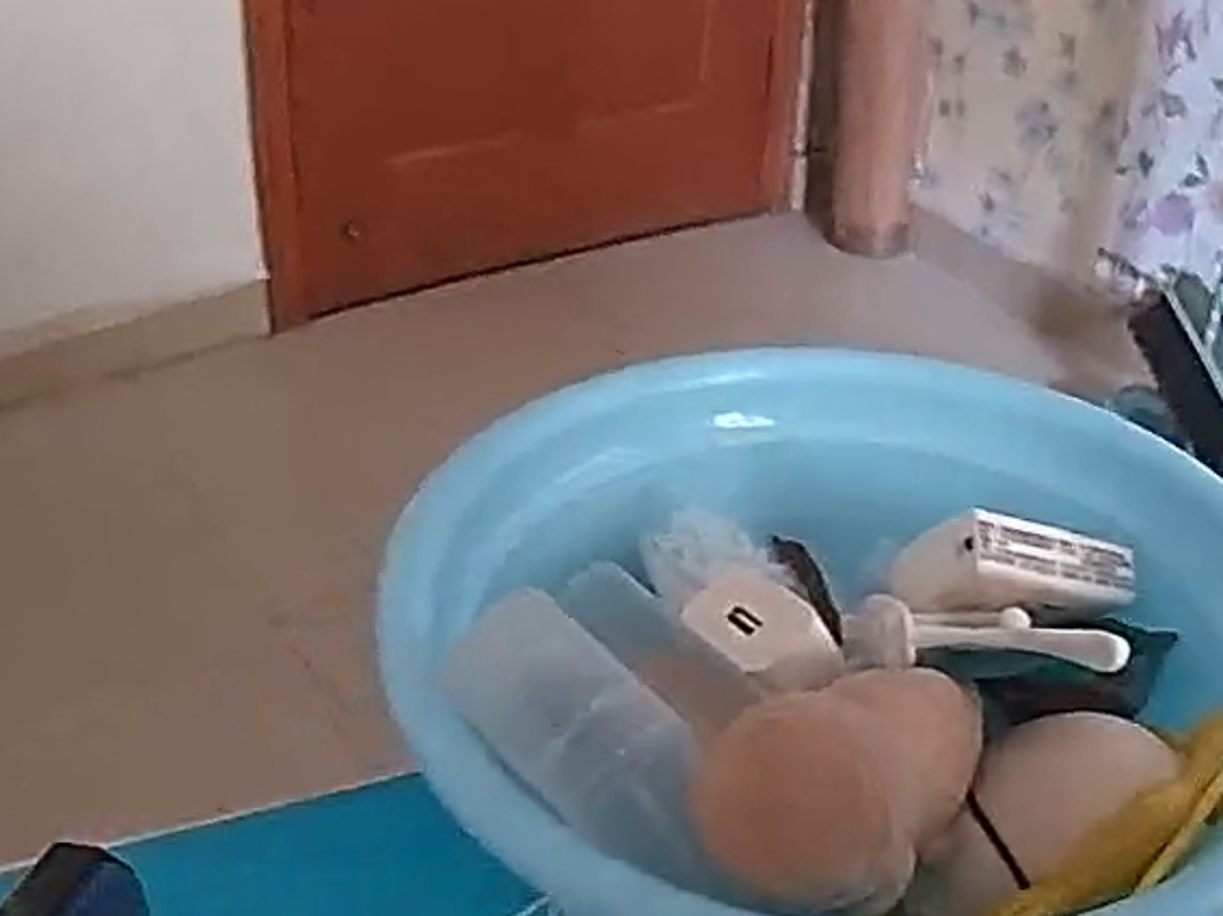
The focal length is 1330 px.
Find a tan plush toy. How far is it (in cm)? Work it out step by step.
Position in the image: (820, 798)
Opposite edges: (740, 715), (933, 840)
Apparent size = sqrt((933 - 740)^2 + (840 - 715)^2) = 230 px
True size: about 4.7 cm
Distance = focal length * true size / apparent size = 1330 * 4.7 / 230 = 27.2 cm
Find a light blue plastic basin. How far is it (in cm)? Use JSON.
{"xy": [843, 456], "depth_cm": 44.2}
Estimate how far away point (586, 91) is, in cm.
187.2
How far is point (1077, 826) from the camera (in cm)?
30.2
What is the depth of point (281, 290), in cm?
174.0
